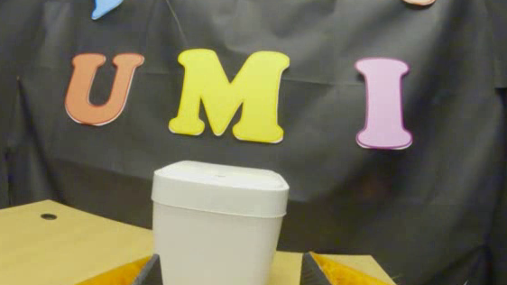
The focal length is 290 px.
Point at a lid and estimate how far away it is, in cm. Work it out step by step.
Pixel: (194, 185)
Endpoints: (153, 181), (287, 196)
Size in pixels = √((287 − 153)² + (196 − 181)²) = 135 px
Physical size ≈ 18.8 cm
Distance from the camera = focal length × physical size / size in pixels = 290 × 18.8 / 135 = 40.4 cm
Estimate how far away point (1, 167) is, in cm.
84.9
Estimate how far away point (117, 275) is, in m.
0.12
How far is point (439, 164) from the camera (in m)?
0.67
